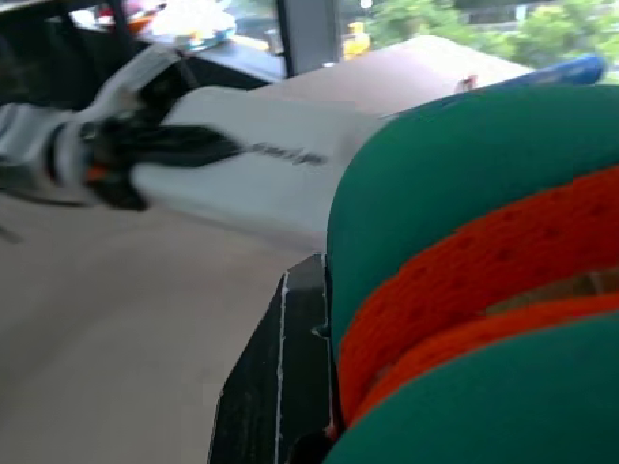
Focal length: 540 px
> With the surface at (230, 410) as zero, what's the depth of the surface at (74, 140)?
27.5 cm.
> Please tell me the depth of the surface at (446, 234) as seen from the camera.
6.1 cm.
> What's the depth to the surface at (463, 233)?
6.0 cm.
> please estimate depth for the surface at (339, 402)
6.2 cm.
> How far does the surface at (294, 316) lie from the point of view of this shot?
7.1 cm.
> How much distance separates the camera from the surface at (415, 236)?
6.3 cm.
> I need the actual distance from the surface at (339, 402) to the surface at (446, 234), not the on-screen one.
2.3 cm.
